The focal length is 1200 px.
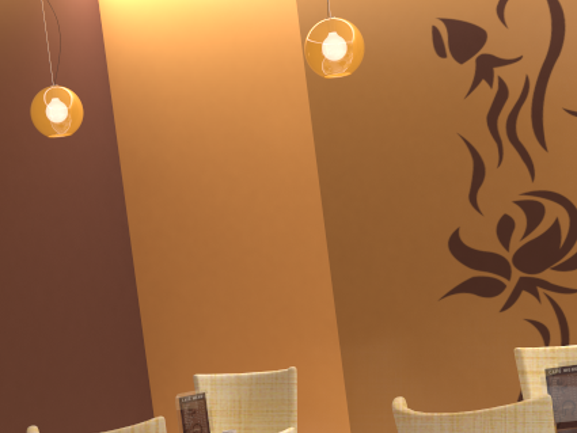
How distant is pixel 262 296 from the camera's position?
783cm

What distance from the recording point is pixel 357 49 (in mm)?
5971

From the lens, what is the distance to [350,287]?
7512mm

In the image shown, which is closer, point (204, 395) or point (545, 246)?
point (204, 395)

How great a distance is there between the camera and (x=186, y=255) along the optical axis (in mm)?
8115

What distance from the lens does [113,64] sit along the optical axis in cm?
837

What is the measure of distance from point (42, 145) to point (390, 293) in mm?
2382

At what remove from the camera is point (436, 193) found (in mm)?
7215

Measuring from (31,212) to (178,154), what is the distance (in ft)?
3.73

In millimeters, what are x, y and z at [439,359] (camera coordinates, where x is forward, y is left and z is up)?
(7228, -911, -861)

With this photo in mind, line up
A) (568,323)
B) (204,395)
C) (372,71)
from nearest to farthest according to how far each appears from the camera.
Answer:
1. (204,395)
2. (568,323)
3. (372,71)

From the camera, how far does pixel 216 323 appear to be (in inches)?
315

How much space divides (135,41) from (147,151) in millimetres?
742

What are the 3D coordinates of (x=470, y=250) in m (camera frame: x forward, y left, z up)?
(7.12, -1.07, -0.20)

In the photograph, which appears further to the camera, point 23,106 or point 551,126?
point 23,106

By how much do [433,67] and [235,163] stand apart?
4.88 feet

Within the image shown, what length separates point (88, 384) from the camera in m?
7.73

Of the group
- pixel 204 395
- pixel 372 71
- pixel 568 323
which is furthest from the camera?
pixel 372 71

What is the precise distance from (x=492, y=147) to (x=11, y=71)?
2964mm

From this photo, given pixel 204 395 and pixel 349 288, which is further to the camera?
pixel 349 288

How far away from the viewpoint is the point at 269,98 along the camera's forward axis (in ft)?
25.5

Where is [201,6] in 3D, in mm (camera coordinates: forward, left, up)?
(7998, 567, 1364)

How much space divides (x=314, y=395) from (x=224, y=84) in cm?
210
